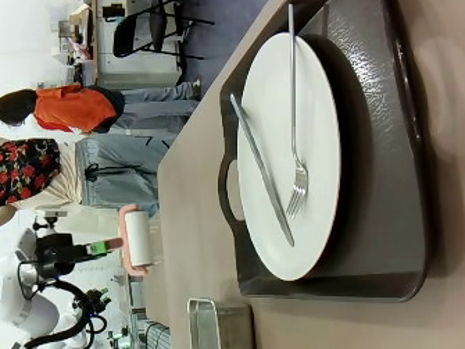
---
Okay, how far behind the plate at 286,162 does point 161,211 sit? 80.4 cm
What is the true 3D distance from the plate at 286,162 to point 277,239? 9.1 cm
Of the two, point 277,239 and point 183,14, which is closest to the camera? point 277,239
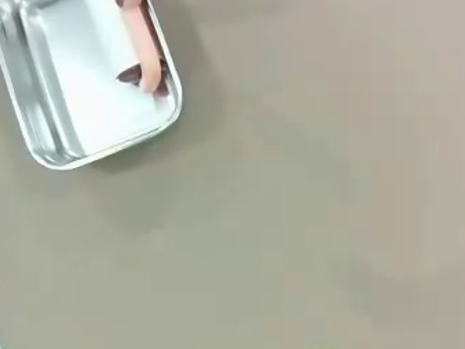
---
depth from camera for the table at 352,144 42.0 cm
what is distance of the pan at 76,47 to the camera 42.4 cm
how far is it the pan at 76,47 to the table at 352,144 25.3 cm
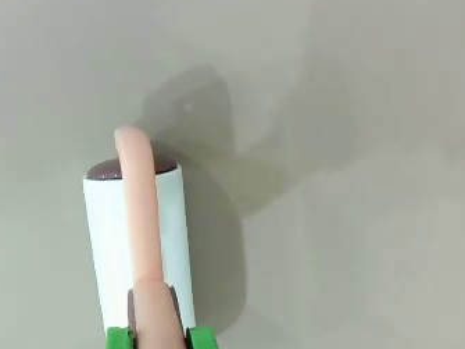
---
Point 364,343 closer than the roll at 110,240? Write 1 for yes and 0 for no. 0
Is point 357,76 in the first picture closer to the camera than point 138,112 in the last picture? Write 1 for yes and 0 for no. 0
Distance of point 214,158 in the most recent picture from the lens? 23.8 cm
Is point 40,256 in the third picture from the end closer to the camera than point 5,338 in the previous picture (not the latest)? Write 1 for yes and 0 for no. 0
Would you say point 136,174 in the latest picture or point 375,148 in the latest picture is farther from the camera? point 375,148 in the latest picture
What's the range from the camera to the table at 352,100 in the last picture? 21.5 cm
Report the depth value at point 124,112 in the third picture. 24.6 cm
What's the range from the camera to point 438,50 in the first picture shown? 33.1 cm
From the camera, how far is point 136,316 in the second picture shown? 42.1 cm
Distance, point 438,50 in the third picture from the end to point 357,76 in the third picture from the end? 10.4 cm
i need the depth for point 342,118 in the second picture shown 42.0 cm
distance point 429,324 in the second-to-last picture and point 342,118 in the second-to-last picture 19.8 cm
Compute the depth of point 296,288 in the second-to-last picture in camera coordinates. 42.0 cm
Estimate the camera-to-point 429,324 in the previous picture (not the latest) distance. 41.7 cm
